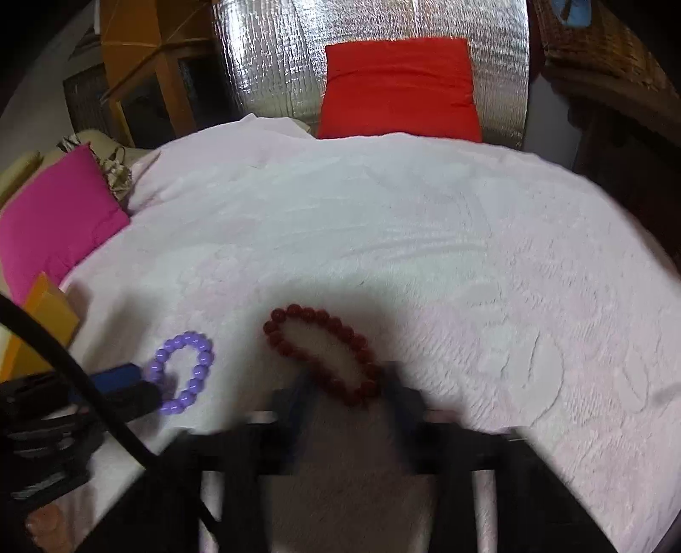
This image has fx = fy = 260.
[request] checking depth order, pixel (273,286) or pixel (402,468) nearer the camera?
[reply] pixel (402,468)
[request] depth from camera for pixel (390,379)
Use metres.
[reply] ~0.109 m
[request] How far does pixel (225,490) lie from the point of view of this shot (metres)?
[reply] ~0.049 m
[request] Pixel (484,157) — depth (metres)?
[reply] ~0.333 m
